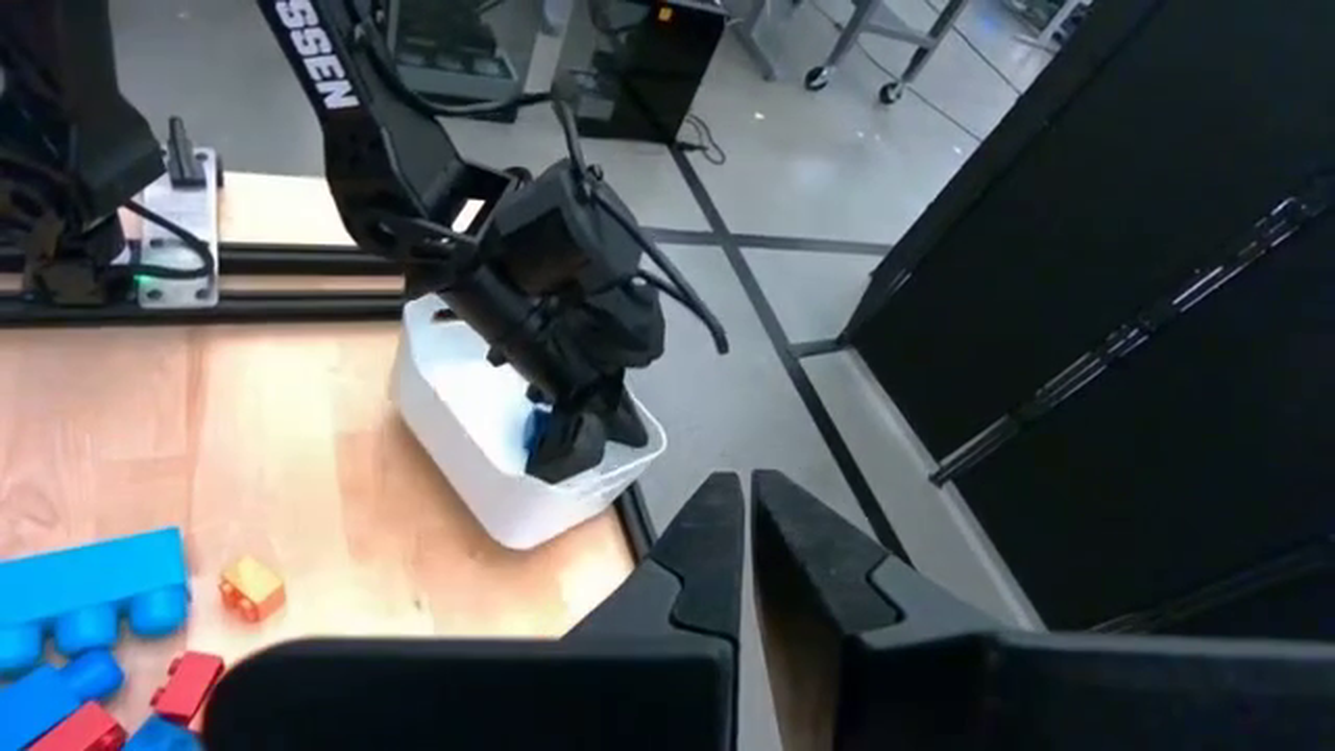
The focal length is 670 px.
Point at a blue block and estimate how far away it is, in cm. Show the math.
Pixel: (86, 585)
Edge pixels: (79, 548), (100, 648)
Size in pixels = sqrt((100 - 79)**2 + (648 - 548)**2) = 102 px
Actual size ~ 6.0 cm
Distance from the camera = focal length * actual size / size in pixels = 670 * 6.0 / 102 = 39.4 cm
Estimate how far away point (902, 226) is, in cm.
309.1
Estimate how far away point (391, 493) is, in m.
0.518
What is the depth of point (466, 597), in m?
0.493
